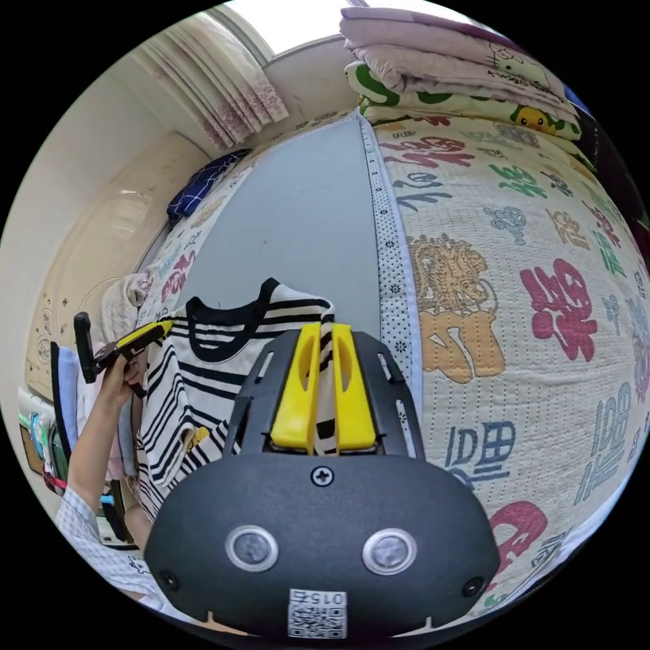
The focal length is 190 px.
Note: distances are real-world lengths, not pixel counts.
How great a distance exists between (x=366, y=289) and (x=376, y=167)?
46.5cm

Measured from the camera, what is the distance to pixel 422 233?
13.17 inches

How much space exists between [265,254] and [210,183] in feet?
5.480

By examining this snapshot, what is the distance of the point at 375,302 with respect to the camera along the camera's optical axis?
0.312m

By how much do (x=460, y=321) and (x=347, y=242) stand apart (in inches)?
10.54

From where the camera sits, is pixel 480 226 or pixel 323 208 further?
pixel 323 208

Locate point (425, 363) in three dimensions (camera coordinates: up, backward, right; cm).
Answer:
(-4.9, -26.6, 15.1)

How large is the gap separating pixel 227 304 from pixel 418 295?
451 millimetres

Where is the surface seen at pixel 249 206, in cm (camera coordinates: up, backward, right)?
(51.6, -65.2, -31.9)

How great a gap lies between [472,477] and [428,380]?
173 millimetres

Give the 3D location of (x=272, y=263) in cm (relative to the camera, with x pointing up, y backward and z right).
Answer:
(16.9, -44.4, -13.4)

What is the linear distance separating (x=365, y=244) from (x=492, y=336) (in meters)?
0.289

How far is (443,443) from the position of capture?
22.0 cm

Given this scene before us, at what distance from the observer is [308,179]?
1.805 ft

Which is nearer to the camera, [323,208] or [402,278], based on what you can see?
[402,278]

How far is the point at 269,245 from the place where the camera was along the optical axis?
47.7 centimetres

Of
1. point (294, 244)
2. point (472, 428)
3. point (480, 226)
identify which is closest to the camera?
point (472, 428)

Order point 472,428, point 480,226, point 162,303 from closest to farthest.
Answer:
point 472,428 < point 480,226 < point 162,303

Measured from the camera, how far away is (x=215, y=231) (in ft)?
2.325

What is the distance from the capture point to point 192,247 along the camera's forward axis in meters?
0.798

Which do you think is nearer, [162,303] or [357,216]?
[357,216]

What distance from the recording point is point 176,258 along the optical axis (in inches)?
34.15

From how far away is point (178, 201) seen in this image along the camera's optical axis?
48.45 inches
